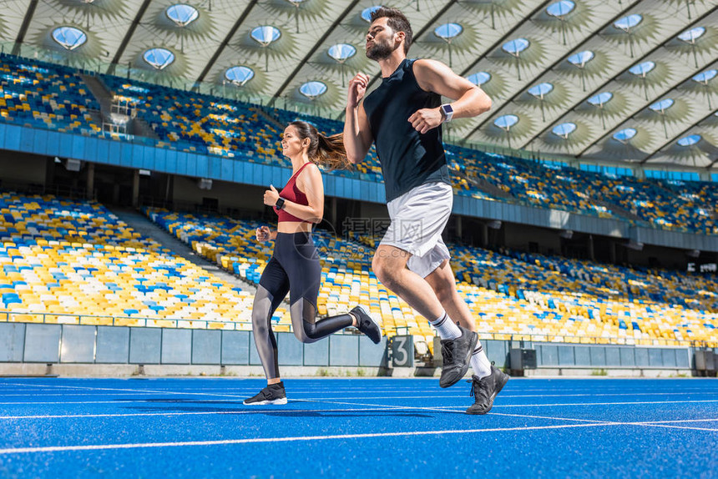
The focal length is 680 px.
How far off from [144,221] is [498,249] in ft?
67.6

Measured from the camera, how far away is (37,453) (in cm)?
225

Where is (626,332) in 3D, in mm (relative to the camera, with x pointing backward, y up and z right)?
(-27344, -3721, 10695)

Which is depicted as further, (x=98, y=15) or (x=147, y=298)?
(x=98, y=15)

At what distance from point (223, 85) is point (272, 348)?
33794 millimetres

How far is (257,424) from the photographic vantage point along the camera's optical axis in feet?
11.3

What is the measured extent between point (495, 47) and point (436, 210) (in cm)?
3245

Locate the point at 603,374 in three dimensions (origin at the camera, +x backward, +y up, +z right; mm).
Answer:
(-20562, -4053, 7340)

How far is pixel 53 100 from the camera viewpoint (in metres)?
29.9

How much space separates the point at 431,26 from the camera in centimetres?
3231

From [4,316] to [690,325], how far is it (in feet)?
91.3

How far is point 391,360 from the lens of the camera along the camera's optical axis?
1814cm

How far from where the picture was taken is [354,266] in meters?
27.2

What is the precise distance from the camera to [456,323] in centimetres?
446

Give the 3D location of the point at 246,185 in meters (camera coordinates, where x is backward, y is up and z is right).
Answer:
(-34.69, 2.73, -5.69)

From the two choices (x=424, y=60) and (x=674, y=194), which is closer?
(x=424, y=60)

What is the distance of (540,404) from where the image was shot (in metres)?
5.63

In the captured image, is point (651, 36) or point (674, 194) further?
point (674, 194)

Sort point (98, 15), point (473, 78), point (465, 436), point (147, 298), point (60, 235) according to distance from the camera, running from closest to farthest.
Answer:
point (465, 436) < point (147, 298) < point (60, 235) < point (98, 15) < point (473, 78)

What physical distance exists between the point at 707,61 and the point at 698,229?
41.4 ft

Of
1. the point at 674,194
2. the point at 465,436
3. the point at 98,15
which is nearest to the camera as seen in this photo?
the point at 465,436

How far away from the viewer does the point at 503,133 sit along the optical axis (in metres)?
43.9

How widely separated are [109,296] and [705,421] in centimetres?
1677
